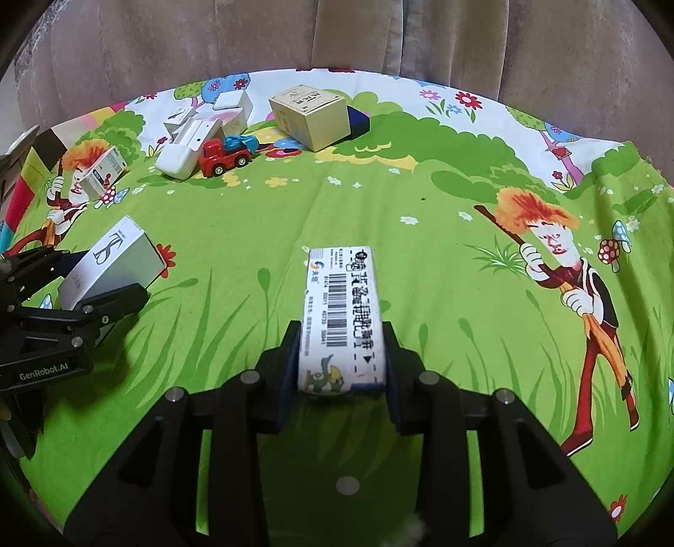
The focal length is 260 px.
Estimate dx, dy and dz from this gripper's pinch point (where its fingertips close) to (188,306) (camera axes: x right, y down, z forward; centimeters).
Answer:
(-9.3, -1.0, 0.6)

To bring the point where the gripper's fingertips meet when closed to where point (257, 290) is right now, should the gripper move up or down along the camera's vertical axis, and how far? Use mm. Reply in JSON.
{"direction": "up", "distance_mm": 20}

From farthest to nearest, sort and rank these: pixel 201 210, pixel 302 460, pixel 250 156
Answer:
pixel 250 156
pixel 201 210
pixel 302 460

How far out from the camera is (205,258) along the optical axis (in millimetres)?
160

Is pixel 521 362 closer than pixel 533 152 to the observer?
Yes

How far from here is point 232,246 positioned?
168 millimetres

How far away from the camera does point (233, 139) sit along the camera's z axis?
231mm

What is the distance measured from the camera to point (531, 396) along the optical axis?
9.7 cm

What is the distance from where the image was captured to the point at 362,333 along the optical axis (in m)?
0.098

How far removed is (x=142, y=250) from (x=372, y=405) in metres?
0.162

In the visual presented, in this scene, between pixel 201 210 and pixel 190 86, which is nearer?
pixel 201 210

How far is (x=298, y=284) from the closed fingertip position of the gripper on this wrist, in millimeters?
39

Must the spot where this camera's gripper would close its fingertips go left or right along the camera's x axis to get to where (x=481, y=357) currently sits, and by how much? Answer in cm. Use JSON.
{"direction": "right", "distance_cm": 7.3}

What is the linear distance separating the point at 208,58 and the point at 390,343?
0.561 meters

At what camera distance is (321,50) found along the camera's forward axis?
29.5cm

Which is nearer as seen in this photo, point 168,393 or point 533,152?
point 168,393

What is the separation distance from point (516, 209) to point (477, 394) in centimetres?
20.4

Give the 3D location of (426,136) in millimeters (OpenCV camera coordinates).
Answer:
(103, -153, 276)

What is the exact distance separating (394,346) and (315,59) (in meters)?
0.413

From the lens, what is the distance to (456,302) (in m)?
0.139

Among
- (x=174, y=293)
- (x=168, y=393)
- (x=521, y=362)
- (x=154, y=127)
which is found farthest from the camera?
(x=154, y=127)

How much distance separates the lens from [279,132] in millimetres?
300

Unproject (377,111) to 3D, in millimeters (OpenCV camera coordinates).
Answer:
(48, -200, 300)

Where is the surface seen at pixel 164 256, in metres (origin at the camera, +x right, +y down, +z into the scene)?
(-0.132, -0.005, 0.162)

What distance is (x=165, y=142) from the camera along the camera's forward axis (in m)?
0.312

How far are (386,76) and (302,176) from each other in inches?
9.63

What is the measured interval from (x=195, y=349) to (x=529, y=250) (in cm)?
24.1
